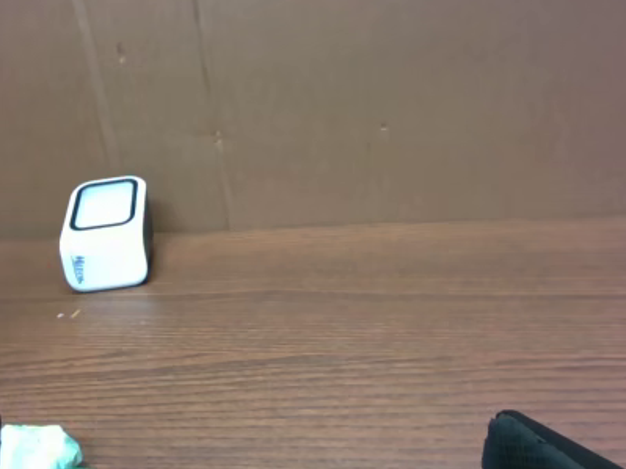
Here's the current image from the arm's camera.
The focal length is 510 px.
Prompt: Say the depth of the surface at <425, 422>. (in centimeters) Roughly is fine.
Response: 34 cm.

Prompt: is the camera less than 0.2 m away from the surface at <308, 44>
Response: No.

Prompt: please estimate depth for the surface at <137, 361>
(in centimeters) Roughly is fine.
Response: 41 cm.

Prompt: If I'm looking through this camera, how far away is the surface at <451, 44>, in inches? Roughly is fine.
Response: 21 in.

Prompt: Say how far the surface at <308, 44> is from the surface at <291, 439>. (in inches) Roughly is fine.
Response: 16 in.

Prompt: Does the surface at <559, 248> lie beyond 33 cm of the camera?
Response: Yes.

